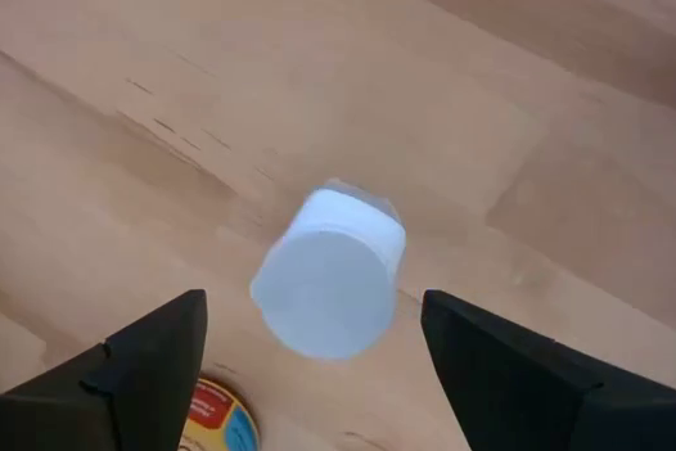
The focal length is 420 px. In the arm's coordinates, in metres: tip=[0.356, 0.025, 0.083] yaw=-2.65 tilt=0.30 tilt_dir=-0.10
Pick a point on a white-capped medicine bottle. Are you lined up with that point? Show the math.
White-capped medicine bottle: pixel (329, 288)
Spot straight below the gripper: (324, 296)
Gap right in the picture ≈ 0.001 m
Gap up in the picture ≈ 0.003 m
Picture right, in the arm's axes = (cos(yaw), sin(yaw)) = (cos(-2.65), sin(-2.65)) = (-0.882, -0.472)
Picture up, in the arm's axes = (-sin(yaw), cos(yaw)) = (0.472, -0.882)
Move = gap right × picture right + gap up × picture up = 0.001 × (-0.882, -0.472) + 0.003 × (0.472, -0.882) = (0.001, -0.003) m
New position = tip + move = (0.356, 0.025) + (0.001, -0.003) = (0.357, 0.022) m
Distance to move = √(0.001² + (-0.003)²) = 0.003 m
Lined up (within 0.02 m)? 0.003 < 0.02, so yes
